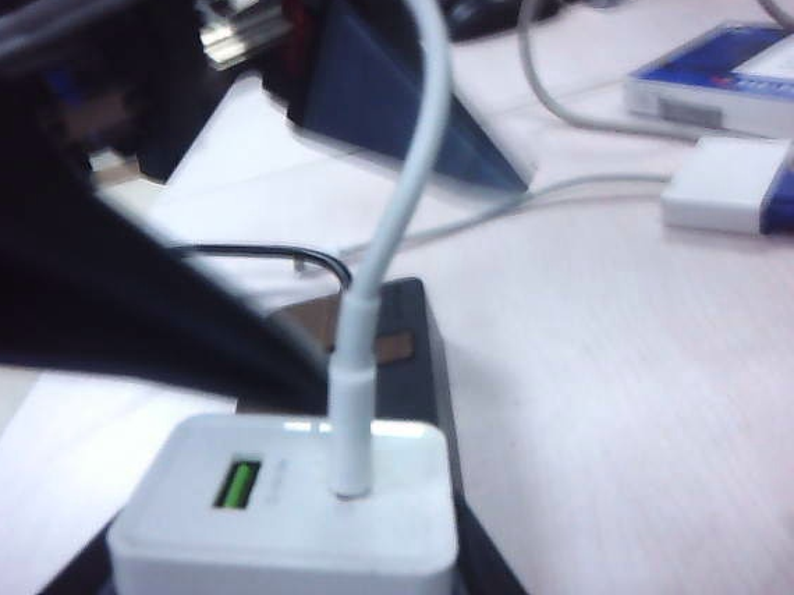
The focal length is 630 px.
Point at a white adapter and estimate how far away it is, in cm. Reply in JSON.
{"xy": [234, 514], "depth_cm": 8.4}
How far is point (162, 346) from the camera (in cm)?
9.1
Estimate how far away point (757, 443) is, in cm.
18.8
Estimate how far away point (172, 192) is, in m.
0.52
